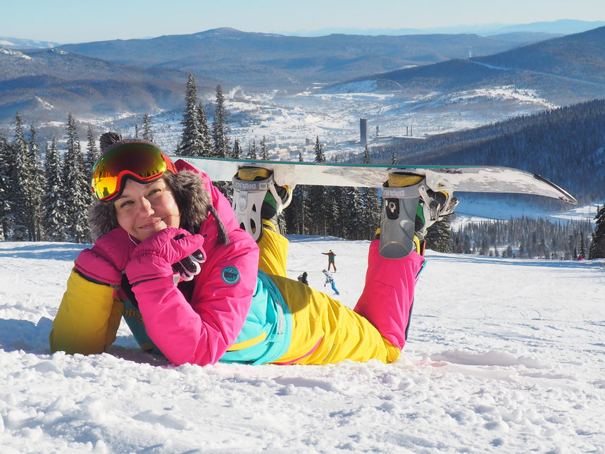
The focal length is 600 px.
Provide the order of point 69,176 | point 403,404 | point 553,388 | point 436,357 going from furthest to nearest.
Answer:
point 69,176 > point 436,357 > point 553,388 > point 403,404

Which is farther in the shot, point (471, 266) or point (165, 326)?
point (471, 266)

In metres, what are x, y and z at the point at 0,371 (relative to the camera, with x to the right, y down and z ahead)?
(-1.20, 0.57, 2.34)

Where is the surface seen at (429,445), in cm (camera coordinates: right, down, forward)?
(43, 74, 211)

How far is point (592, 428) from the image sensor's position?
8.06 feet

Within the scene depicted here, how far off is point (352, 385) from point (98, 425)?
125cm

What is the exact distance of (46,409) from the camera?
199 centimetres

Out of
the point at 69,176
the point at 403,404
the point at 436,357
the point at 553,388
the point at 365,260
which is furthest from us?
the point at 69,176

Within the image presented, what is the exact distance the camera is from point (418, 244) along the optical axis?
436cm

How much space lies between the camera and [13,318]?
3.84 m

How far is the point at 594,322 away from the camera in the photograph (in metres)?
11.0

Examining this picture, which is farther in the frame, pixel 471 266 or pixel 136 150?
pixel 471 266

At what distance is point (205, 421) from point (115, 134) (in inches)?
65.5

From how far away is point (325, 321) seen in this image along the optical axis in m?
3.46

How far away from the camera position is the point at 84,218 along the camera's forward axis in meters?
31.7

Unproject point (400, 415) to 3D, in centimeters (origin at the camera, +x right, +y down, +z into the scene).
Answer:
(38, 73, 239)

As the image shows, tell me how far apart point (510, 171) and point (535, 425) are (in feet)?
10.1

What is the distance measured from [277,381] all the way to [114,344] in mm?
1129

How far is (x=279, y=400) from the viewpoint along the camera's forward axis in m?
2.44

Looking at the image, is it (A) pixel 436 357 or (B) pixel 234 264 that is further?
(A) pixel 436 357

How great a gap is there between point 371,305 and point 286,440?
2.19m

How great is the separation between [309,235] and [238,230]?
28800 mm

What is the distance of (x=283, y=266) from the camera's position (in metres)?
4.73
